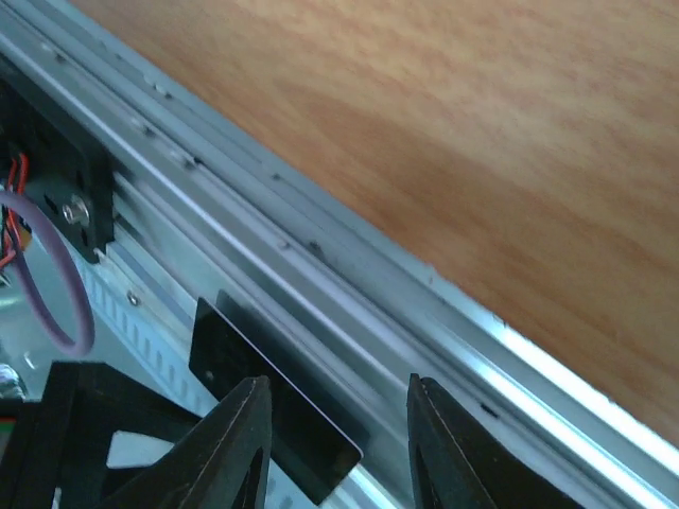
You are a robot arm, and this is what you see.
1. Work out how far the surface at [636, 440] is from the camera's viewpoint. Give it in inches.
roughly 4.5in
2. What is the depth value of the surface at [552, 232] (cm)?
roughly 8.6cm
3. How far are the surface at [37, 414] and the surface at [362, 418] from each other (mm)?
roughly 103mm
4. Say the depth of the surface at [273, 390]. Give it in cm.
roughly 16.4cm
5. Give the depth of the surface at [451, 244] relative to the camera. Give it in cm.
roughly 10.2cm
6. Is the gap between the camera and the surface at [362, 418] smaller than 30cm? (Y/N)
Y
